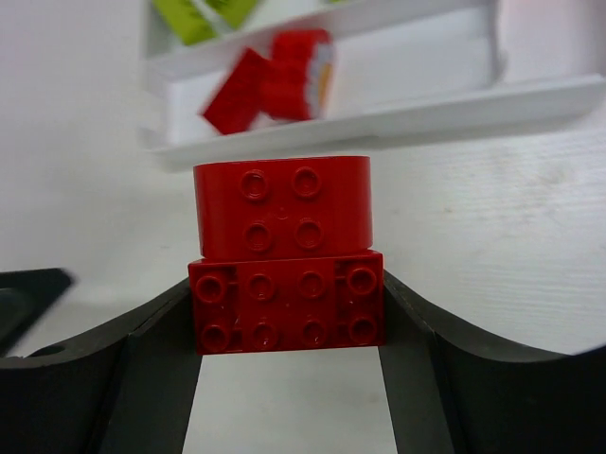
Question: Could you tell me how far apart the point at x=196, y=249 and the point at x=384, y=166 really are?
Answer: Approximately 16.5 cm.

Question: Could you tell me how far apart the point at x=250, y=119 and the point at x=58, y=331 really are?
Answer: Approximately 28.5 cm.

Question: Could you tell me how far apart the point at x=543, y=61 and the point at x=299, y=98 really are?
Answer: Approximately 14.8 cm.

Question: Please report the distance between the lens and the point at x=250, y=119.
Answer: The point at x=250, y=119 sits about 28.1 cm away.

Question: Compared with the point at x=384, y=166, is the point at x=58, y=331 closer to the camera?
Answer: no

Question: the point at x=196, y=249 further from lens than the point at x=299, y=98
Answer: yes

